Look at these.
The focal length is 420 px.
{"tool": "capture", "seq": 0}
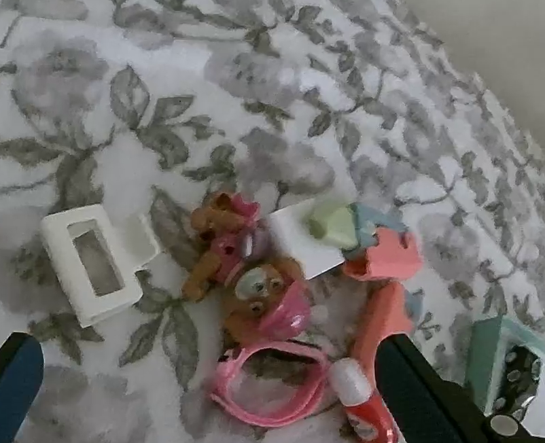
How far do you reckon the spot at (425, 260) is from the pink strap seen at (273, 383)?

~158 millimeters

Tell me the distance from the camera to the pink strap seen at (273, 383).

It's 223 millimeters away.

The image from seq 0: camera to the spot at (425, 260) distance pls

It's roughly 310 millimeters from the lens.

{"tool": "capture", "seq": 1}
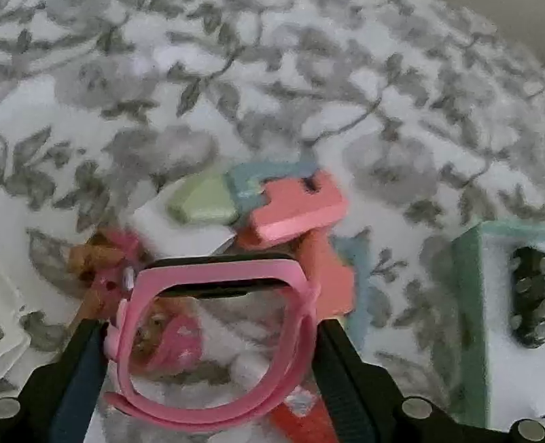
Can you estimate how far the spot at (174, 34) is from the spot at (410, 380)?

roughly 292 millimeters

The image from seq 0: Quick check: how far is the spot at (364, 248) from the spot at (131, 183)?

Best guess: 139 millimeters.

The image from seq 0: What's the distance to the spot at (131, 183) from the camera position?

Its depth is about 224 millimeters.

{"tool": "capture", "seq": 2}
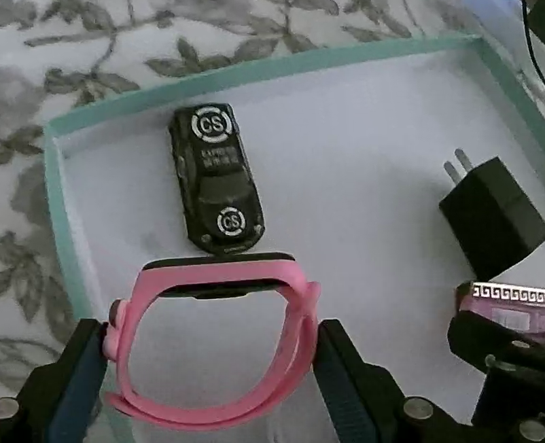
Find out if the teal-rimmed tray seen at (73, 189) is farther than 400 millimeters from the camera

No

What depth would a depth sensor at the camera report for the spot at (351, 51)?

221 millimeters or so.

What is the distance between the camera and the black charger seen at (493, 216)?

I'd estimate 185 millimeters.

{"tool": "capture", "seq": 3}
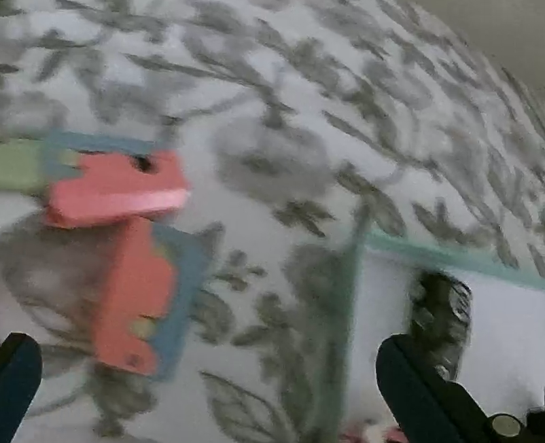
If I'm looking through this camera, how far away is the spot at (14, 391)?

About 81 millimeters.

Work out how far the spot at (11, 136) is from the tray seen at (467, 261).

Estimated: 278 millimeters.

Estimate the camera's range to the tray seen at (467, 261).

241 millimeters from the camera.

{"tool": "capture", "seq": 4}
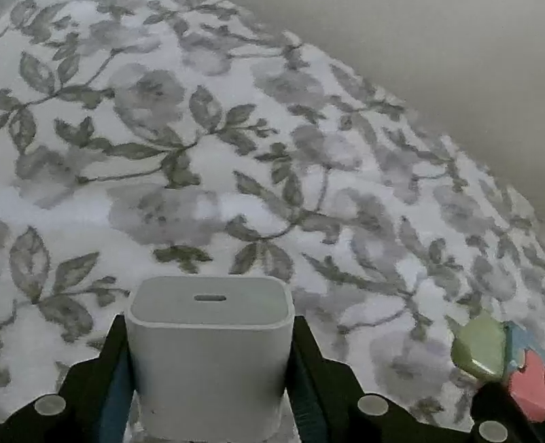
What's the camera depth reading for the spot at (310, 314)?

Roughly 279 millimeters.

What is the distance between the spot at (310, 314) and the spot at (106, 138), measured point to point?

My estimate is 193 millimeters.

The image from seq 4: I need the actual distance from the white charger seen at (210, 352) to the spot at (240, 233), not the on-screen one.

That's roughly 189 millimeters.

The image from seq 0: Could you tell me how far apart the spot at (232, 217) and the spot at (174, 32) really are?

I'd say 159 millimeters.

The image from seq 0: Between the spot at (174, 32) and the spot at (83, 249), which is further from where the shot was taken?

It's the spot at (174, 32).

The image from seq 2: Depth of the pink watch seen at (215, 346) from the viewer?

Close to 169 millimeters.

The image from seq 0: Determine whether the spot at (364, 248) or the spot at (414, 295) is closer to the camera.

The spot at (364, 248) is closest.

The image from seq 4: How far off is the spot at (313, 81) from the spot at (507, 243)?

272 millimeters or so.

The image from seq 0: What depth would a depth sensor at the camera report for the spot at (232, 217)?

209 millimeters, roughly.

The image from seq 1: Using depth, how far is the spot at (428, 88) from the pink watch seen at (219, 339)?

They're about 270 millimeters apart.

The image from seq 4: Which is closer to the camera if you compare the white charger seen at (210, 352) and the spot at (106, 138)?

The white charger seen at (210, 352) is closer.

